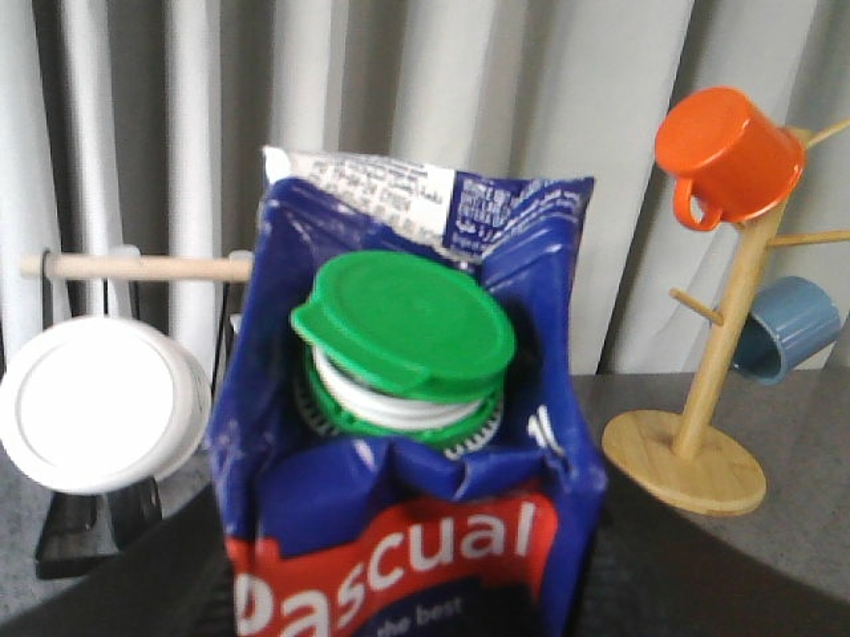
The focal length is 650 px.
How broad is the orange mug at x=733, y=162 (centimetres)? 8.7 centimetres
